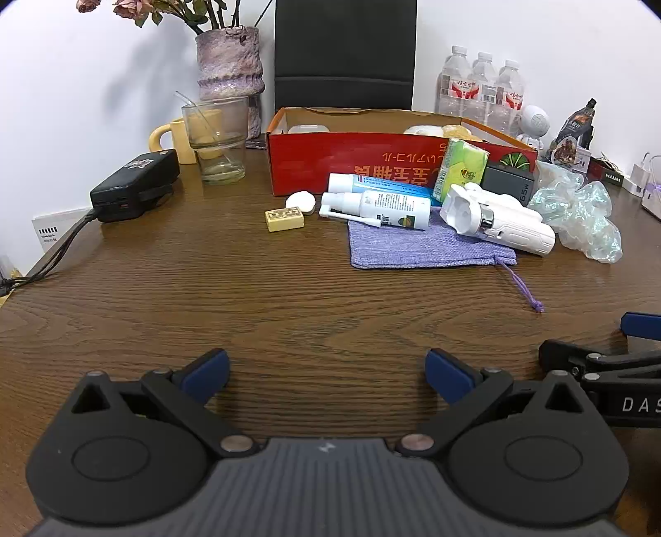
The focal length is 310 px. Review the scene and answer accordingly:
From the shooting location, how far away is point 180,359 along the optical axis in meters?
0.157

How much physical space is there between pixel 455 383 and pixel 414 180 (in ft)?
0.876

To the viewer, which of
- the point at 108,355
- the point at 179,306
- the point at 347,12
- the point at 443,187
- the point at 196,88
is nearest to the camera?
the point at 108,355

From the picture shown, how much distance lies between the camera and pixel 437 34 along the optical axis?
48.4 centimetres

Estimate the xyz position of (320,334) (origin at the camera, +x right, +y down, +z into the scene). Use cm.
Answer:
(-0.5, 3.3, 17.5)

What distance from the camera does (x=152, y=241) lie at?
0.852ft

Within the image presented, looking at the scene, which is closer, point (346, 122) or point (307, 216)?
point (307, 216)

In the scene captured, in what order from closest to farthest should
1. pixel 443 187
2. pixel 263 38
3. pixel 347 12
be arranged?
pixel 443 187 → pixel 347 12 → pixel 263 38

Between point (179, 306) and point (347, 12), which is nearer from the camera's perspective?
point (179, 306)

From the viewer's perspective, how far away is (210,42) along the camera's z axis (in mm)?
413

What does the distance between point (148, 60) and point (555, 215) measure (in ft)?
2.782

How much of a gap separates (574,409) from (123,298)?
264 millimetres

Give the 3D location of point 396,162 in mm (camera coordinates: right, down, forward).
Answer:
(72, -122, 308)

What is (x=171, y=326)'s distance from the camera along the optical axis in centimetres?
17.7

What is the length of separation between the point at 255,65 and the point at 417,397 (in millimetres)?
603

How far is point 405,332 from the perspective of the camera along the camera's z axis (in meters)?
0.175

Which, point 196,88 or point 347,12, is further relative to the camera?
point 196,88

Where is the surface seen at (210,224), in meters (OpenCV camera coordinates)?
(-0.114, -0.051, 0.279)

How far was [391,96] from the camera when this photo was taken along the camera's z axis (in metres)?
0.491

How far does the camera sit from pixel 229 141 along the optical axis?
335mm

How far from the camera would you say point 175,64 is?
1.735 feet

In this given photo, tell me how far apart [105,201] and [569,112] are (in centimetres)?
99.5

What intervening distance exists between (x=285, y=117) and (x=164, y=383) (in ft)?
1.526
